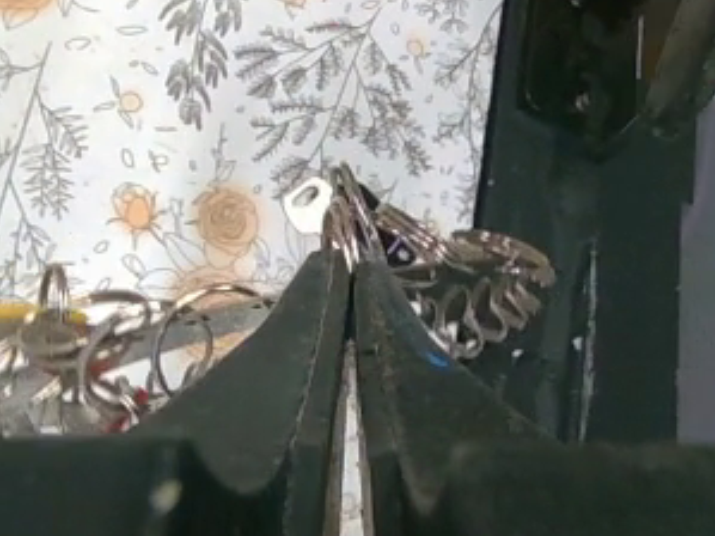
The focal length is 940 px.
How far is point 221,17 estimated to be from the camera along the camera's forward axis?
422 millimetres

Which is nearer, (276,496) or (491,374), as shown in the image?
(276,496)

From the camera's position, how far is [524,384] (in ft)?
1.44

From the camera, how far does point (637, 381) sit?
0.46 meters

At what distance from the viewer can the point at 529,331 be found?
44.7cm

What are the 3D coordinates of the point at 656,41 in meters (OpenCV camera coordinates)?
(0.172, -0.130, 0.528)

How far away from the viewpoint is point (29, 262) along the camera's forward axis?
0.36m

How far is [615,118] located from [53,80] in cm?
28.8

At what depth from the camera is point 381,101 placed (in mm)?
446

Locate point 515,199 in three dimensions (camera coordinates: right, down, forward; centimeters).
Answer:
(7.8, -3.4, 46.5)

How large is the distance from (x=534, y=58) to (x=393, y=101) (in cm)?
8.9

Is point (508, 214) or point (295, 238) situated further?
point (508, 214)

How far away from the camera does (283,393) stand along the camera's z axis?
3.57 inches

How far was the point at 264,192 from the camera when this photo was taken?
408mm

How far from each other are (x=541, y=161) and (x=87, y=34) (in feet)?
0.76

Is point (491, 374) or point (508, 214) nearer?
point (491, 374)

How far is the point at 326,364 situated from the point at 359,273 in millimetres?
36
